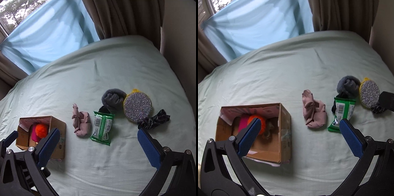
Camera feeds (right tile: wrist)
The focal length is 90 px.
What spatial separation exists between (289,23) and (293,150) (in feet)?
3.176

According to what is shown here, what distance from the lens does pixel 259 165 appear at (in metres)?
0.260

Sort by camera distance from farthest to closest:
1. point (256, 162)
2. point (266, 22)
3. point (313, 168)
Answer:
1. point (266, 22)
2. point (256, 162)
3. point (313, 168)

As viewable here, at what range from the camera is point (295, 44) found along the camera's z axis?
542mm

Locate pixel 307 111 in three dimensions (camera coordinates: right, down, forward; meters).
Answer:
(0.040, 0.045, 0.310)

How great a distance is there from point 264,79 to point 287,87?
0.155m

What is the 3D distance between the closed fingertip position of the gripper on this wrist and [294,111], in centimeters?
21.8

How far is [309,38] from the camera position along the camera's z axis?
52.7cm

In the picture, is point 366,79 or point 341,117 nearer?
point 341,117

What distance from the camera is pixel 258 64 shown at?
55.8cm

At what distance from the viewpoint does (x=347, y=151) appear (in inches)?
8.87

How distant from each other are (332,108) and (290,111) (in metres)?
0.156

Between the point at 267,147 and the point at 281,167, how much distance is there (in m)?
0.091

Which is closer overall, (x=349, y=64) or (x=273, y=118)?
(x=273, y=118)

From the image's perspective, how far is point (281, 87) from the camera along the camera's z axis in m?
0.419

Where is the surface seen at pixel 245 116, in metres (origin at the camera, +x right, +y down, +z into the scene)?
(-0.210, 0.075, 0.336)

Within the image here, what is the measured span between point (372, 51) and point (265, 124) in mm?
738

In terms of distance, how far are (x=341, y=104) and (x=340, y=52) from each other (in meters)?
0.363

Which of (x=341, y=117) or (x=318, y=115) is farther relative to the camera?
(x=318, y=115)

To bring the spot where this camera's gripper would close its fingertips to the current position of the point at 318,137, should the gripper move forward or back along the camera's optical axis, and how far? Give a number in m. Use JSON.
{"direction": "forward", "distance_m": 0.147}

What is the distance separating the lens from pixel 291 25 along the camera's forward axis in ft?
2.261

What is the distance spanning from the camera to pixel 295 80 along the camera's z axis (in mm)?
421

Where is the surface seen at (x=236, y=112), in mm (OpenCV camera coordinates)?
(-259, 65, 345)

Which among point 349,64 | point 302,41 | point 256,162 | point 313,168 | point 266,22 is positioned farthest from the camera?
point 266,22

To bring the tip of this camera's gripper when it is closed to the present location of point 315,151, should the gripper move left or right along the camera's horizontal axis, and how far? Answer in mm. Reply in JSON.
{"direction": "right", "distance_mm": 53}

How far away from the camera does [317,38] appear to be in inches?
20.36

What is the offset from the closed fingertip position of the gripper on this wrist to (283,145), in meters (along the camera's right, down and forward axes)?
(-0.040, 0.098, 0.093)
